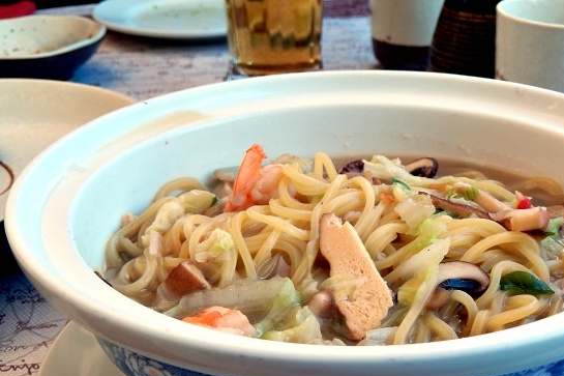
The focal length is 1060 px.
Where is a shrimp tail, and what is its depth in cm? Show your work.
Position in the image: (245, 179)
Endpoints: (233, 211), (259, 145)
Apparent span = sqrt((259 - 233)^2 + (211 - 145)^2) = 71 px
Physical span: about 2.7 cm
Depth = focal length * physical span / apparent span = 1060 * 2.7 / 71 = 40.3 cm
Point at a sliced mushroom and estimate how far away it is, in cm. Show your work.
Position in the image: (457, 282)
Endpoints: (425, 305), (483, 270)
Apparent span = sqrt((483 - 425)^2 + (305 - 270)^2) = 68 px
Physical span: about 2.3 cm
Depth = focal length * physical span / apparent span = 1060 * 2.3 / 68 = 35.9 cm
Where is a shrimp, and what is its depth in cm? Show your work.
Position in the image: (223, 320)
Endpoints: (182, 318), (255, 328)
Apparent span = sqrt((255 - 182)^2 + (328 - 318)^2) = 74 px
Physical span: about 2.2 cm
Depth = focal length * physical span / apparent span = 1060 * 2.2 / 74 = 31.5 cm
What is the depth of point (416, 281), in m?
0.350
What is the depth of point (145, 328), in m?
0.275
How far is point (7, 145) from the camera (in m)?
0.540
